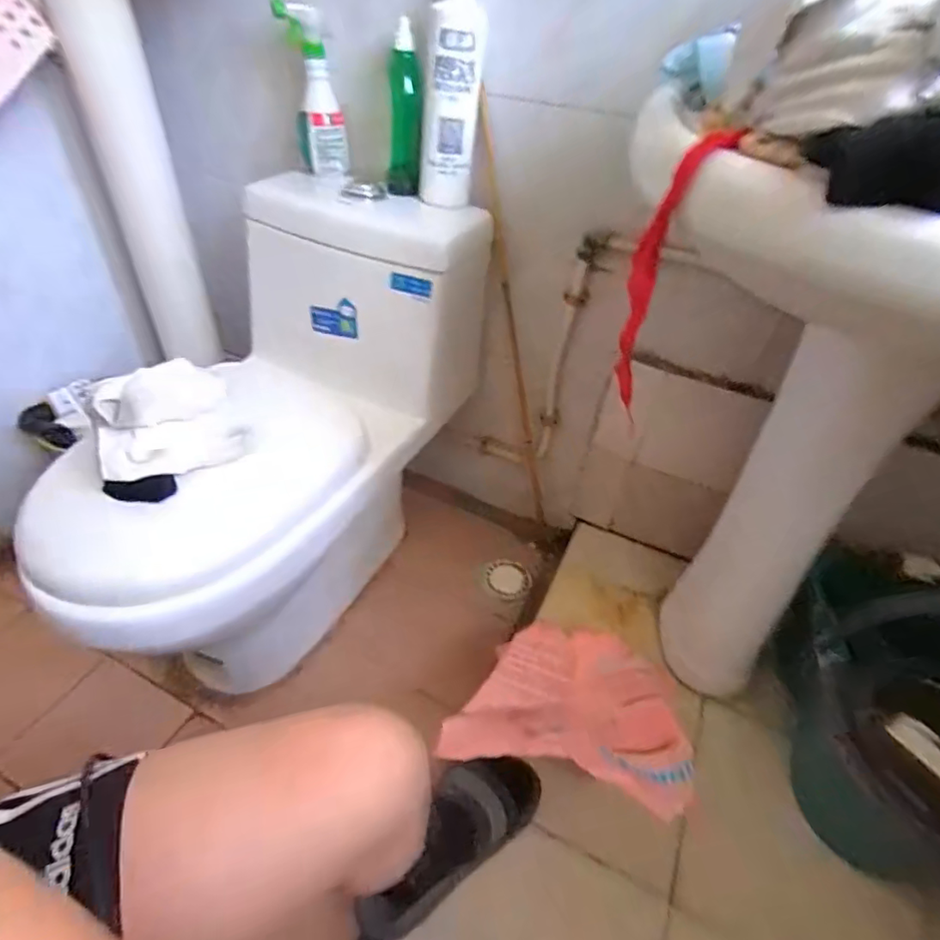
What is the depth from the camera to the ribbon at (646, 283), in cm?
43.9
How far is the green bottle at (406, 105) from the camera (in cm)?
79.5
